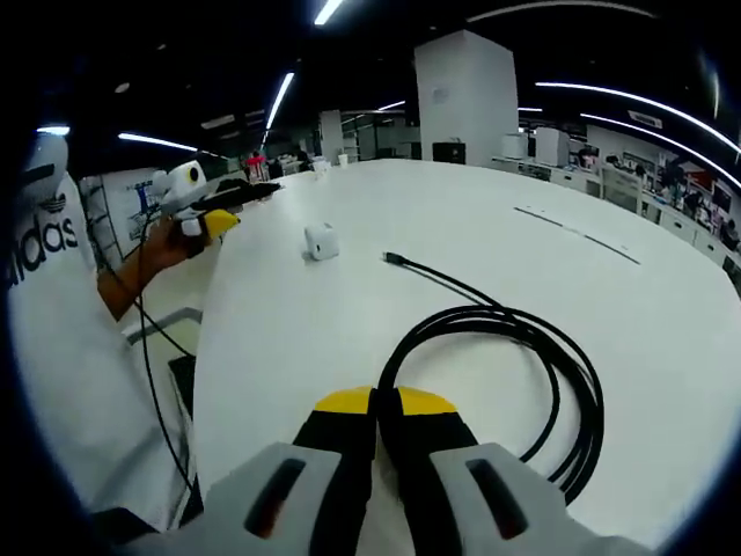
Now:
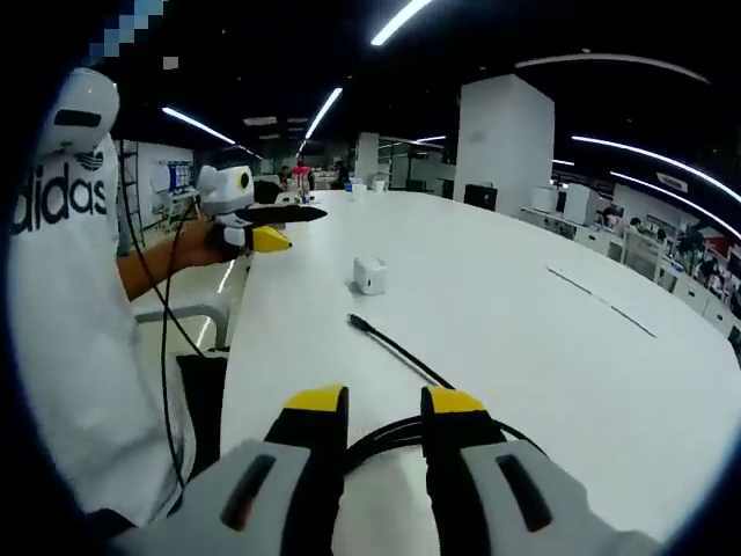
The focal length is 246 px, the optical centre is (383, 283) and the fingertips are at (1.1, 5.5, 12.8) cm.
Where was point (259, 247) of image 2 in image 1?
[213, 231]
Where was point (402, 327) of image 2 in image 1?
[354, 284]
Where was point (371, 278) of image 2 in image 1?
[319, 243]
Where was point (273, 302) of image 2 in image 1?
[234, 287]
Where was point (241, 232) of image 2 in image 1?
[195, 221]
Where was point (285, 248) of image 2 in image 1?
[234, 225]
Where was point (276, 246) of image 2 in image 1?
[226, 225]
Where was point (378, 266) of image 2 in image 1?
[325, 230]
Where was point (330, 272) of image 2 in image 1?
[283, 246]
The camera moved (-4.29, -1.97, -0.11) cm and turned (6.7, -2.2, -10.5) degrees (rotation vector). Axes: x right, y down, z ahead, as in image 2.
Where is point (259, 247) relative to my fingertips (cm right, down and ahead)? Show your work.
Same point in image 1: (213, 231)
Lens distortion: too large to triangulate
Depth ~ 26.5 cm
Right of the camera ~ -14.8 cm
Down from the camera ~ -4.3 cm
From the fingertips = (right, down, depth) - fingertips = (-14.8, -4.3, 26.5) - (1.1, 5.5, 12.8) = (-15.9, -9.8, 13.7) cm
Between the fingers? no
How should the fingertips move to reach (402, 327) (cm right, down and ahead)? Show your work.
Same point in image 1: (354, 284)
Lens distortion: small
With the camera's turn undone = (354, 284) rotated by (-6.7, 2.2, 10.5) degrees = (361, 308)
Shift in x = 361 - 402 = -41 px
Pixels from centre = 361 - 383 = -22 px
Depth = (focal length * move right - pixels from centre * move ahead) / shift = (246 * (-4.29) - (-22) * (-0.11)) / (-41) = (-1055.34 - 2.42) / (-41) = -1057.76 / (-41) = 25.8 cm
Right of the camera = (x - centre x) * depth / focal length = (402 - 383) * 25.8 / 246 = 2.0 cm
Down from the camera = (y - centre y) * depth / focal length = (327 - 283) * 25.8 / 246 = 4.6 cm
From the fingertips = (right, down, depth) - fingertips = (2.0, 4.6, 25.8) - (1.1, 5.5, 12.8) = (0.9, -0.9, 13.0) cm
Between the fingers? no
